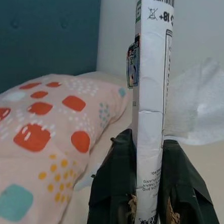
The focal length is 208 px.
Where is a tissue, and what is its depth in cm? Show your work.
Position in the image: (207, 106)
Edge pixels: (197, 65), (213, 142)
Size in the image = sqrt((213 - 197)^2 + (142 - 65)^2) = 79 px
Real size ≈ 4.2 cm
Depth = focal length * real size / size in the image = 208 * 4.2 / 79 = 11.1 cm
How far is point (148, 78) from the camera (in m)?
0.068
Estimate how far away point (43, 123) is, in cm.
42.9
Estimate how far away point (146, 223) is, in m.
0.073
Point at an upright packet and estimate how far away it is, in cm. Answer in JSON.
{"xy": [152, 94], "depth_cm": 6.8}
